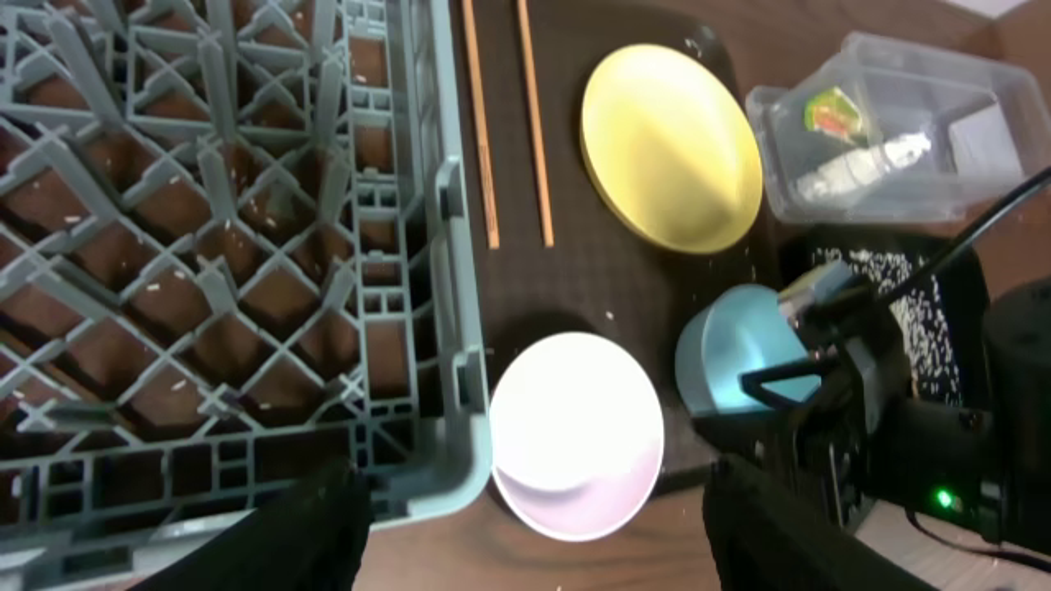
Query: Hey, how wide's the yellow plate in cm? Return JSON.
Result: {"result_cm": 18}
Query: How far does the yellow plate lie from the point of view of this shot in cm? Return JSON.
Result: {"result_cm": 46}
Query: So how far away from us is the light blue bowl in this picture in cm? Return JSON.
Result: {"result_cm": 37}
